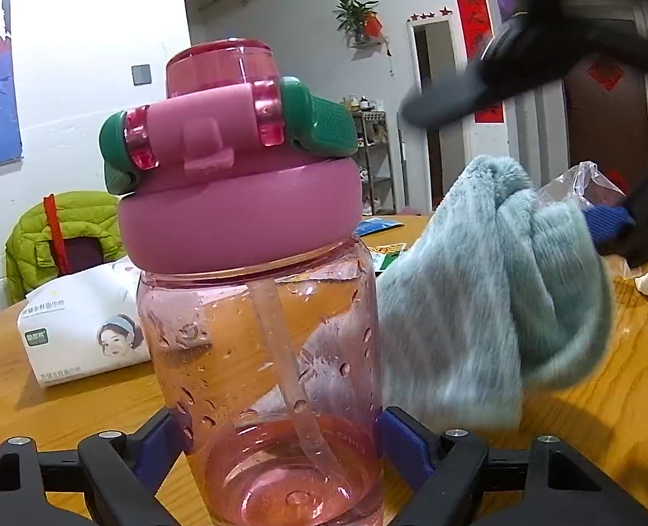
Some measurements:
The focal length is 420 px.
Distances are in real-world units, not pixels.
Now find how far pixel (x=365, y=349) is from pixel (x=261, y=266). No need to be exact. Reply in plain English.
40 mm
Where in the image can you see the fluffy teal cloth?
(x=481, y=300)
